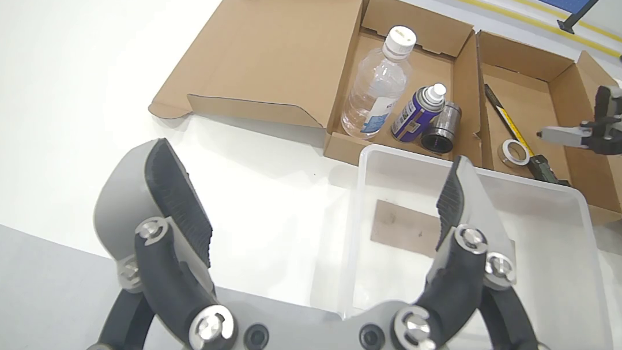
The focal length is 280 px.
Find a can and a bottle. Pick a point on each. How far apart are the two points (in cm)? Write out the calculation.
Can: at (417, 114), depth ~ 38.0 cm
Bottle: at (376, 86), depth ~ 32.9 cm
Difference in the image plane ~ 7.4 cm
Depth difference = 38.0 - 32.9 = 5.1 cm
Total distance = sqrt(difference in the image plane**2 + depth difference**2) = sqrt(7.4**2 + 5.1**2) = 9.0 cm
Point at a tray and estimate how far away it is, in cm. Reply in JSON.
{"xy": [591, 242], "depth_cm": 30.7}
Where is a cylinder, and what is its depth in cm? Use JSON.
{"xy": [442, 125], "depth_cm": 41.3}
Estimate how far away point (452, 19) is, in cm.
50.3
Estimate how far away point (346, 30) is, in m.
0.459
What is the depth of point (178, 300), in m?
0.068
